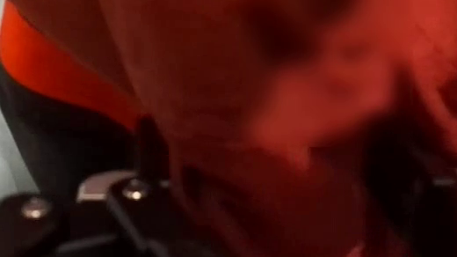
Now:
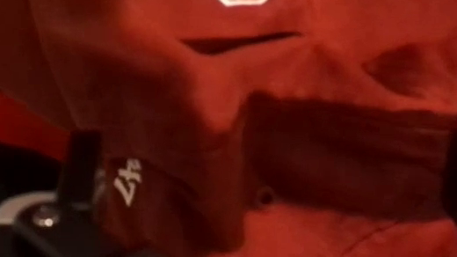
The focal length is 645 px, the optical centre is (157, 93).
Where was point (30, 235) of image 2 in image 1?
on the gripper
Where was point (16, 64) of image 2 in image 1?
moved
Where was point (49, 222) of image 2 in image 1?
on the gripper
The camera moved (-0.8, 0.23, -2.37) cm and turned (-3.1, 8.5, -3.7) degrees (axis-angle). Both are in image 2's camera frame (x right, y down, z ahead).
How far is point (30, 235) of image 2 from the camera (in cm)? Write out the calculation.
In image 1: it moves with the camera, so can't triangulate
Estimated depth ≈ 11.1 cm
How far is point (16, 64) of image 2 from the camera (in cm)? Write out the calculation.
In image 1: it moved, so can't triangulate
Estimated depth ≈ 16.7 cm
